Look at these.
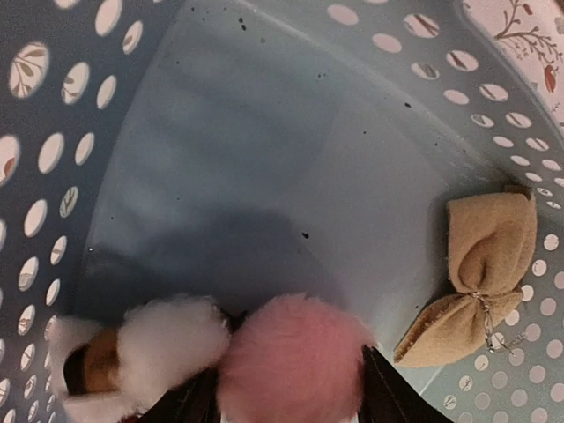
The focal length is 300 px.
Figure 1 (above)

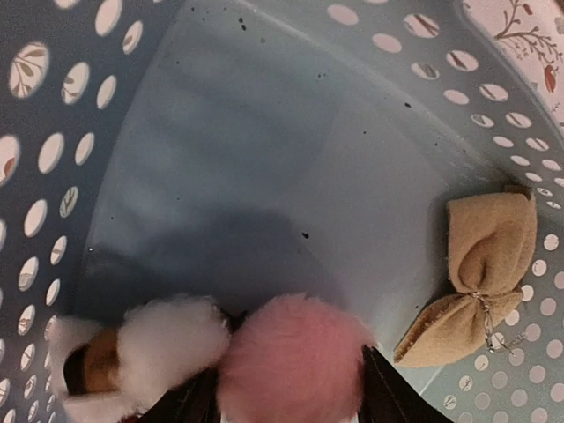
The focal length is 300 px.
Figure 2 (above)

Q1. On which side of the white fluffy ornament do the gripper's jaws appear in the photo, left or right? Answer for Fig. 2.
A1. right

